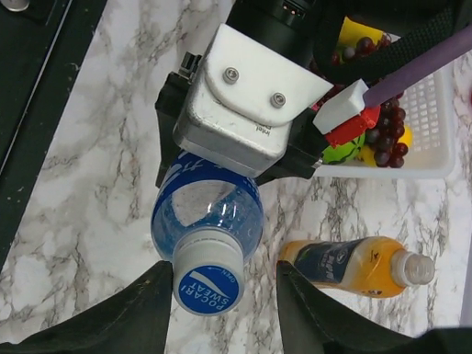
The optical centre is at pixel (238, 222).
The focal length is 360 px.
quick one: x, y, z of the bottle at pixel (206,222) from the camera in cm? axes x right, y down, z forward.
[-1.5, 0.0, 16.8]
